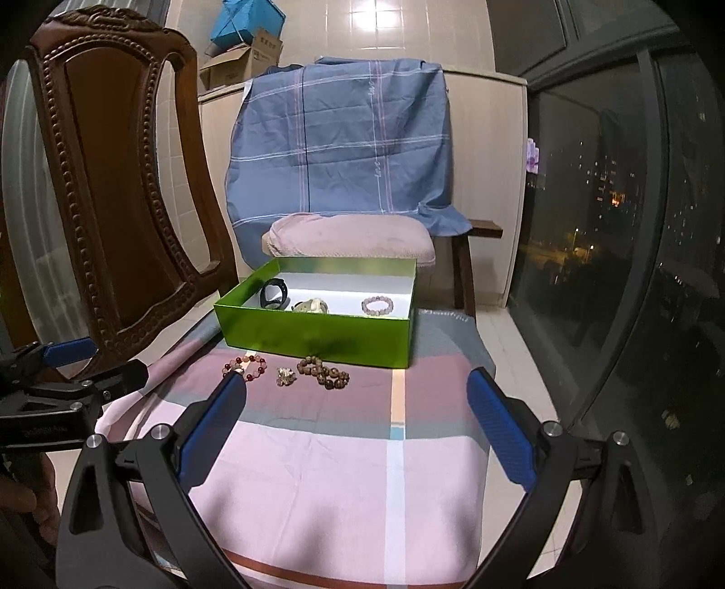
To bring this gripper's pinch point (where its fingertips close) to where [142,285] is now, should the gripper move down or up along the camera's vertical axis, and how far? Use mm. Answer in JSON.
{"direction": "up", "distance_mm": 48}

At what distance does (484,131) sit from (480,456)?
115.6 cm

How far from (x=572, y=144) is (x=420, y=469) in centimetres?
103.5

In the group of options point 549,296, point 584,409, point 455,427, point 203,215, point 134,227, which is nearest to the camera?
point 455,427

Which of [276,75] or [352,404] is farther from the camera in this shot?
[276,75]

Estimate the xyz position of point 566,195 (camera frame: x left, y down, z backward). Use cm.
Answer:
(-73.7, -35.1, -74.2)

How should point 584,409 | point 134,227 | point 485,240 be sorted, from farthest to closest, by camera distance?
point 485,240 > point 584,409 > point 134,227

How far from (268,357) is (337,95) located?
1054mm

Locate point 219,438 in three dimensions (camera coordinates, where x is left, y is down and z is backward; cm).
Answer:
(4.9, 5.0, -8.0)

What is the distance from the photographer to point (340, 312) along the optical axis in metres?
0.463

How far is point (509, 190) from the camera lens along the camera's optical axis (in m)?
1.013

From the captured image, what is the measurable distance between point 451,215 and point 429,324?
0.682 m

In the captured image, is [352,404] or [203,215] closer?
[352,404]

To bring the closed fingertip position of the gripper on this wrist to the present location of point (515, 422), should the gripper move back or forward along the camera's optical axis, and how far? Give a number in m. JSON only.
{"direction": "back", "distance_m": 0.059}

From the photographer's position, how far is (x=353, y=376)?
0.327 meters

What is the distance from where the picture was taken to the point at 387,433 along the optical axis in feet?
0.822

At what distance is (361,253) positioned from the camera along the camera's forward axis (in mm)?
518

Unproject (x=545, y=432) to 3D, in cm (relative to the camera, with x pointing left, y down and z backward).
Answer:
(-5.5, 4.1, -6.1)

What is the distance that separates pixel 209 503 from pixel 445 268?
122.3cm

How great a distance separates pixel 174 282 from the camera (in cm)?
34.9

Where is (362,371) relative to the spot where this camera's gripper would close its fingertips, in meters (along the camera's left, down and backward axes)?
(-0.004, 0.059, -0.206)

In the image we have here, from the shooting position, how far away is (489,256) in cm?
116.9

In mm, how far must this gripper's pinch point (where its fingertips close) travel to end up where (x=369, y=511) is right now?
147

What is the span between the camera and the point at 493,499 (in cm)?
46.2

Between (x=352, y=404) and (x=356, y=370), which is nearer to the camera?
(x=352, y=404)

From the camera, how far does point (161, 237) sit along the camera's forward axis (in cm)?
32.2

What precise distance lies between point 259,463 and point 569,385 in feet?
2.994
